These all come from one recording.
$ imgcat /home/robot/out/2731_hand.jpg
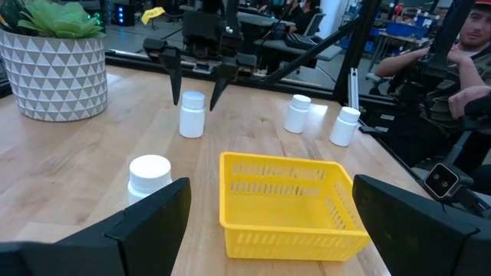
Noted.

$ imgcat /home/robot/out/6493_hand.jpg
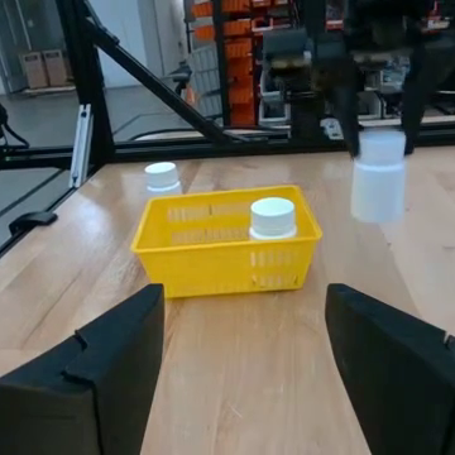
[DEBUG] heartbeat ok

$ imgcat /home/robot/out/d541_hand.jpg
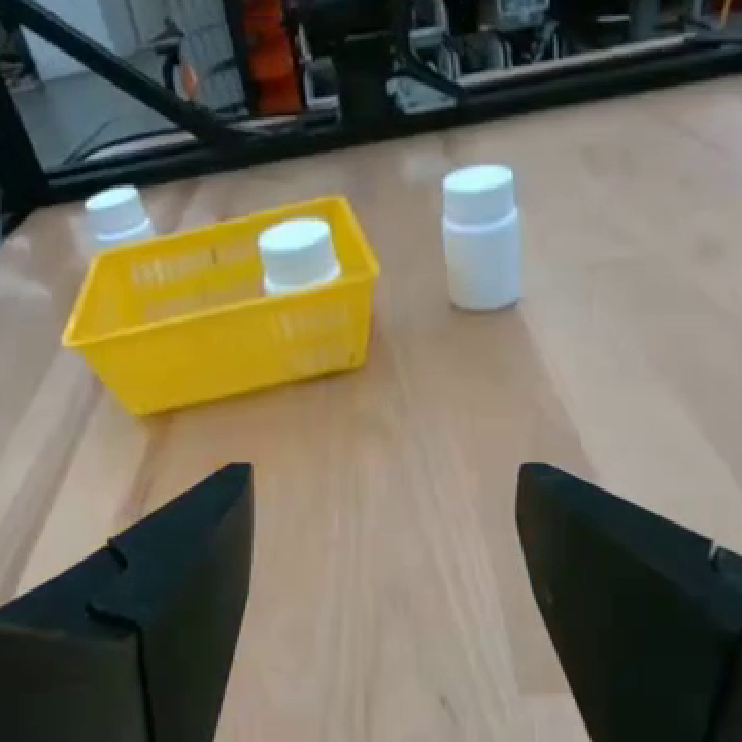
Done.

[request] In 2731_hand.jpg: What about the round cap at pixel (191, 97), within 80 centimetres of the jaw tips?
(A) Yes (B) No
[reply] (A)
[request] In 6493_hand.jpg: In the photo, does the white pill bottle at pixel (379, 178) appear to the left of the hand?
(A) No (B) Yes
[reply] (A)
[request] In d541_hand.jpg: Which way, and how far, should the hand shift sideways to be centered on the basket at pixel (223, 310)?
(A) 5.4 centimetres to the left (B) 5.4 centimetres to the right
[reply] (A)
